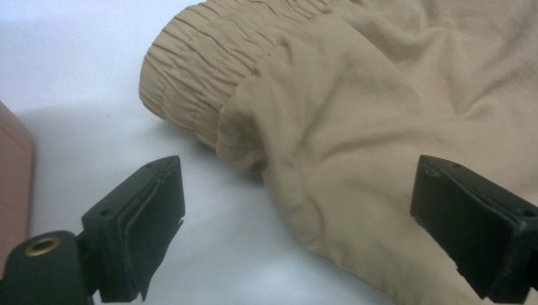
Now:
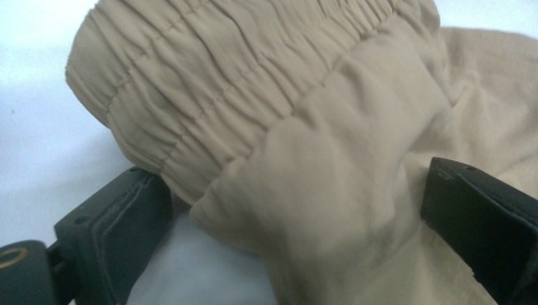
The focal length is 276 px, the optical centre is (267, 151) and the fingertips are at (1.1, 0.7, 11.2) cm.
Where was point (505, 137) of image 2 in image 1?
[480, 66]
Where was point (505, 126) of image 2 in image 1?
[482, 58]
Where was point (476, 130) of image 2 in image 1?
[451, 65]
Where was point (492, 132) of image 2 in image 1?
[468, 65]
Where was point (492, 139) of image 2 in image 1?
[467, 70]
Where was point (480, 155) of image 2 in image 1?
[456, 86]
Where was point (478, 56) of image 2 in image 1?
[451, 5]
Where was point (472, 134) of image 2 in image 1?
[448, 69]
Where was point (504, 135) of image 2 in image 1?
[479, 64]
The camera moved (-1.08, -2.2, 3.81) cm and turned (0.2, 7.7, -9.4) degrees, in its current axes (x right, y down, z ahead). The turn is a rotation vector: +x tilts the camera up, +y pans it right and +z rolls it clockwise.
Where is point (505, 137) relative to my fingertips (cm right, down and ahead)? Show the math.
Match in image 1: (480, 66)
Lens distortion: small
Without the rotation = (480, 66) rotated by (-0.2, -7.7, 9.4) degrees = (436, 104)
Parallax in x = 436 - 505 = -69 px
Pixels from centre = 436 - 267 = 169 px
Depth = (focal length * move right - pixels from centre * move ahead) / parallax = (276 * (-1.08) - 169 * 3.81) / (-69) = (-298.08 - 643.89) / (-69) = -941.97 / (-69) = 13.7 cm
Right of the camera ~ 12.0 cm
Down from the camera ~ -0.7 cm
From the fingertips = (right, down, depth) - fingertips = (12.0, -0.7, 13.7) - (1.1, 0.7, 11.2) = (10.9, -1.4, 2.5) cm
Would the fingertips close on that exact spot? no
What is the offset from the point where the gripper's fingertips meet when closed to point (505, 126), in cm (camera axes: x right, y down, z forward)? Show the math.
Match in image 1: (482, 58)
Lens distortion: small
Without the rotation = (482, 58) rotated by (-0.2, -7.7, 9.4) degrees = (438, 98)
Parallax in x = 438 - 505 = -67 px
Pixels from centre = 438 - 267 = 171 px
Depth = (focal length * move right - pixels from centre * move ahead) / parallax = (276 * (-1.08) - 171 * 3.81) / (-67) = (-298.08 - 651.51) / (-67) = -949.59 / (-67) = 14.2 cm
Right of the camera ~ 12.4 cm
Down from the camera ~ -1.3 cm
From the fingertips = (right, down, depth) - fingertips = (12.4, -1.3, 14.2) - (1.1, 0.7, 11.2) = (11.3, -2.0, 3.0) cm
Would the fingertips close on that exact spot? no
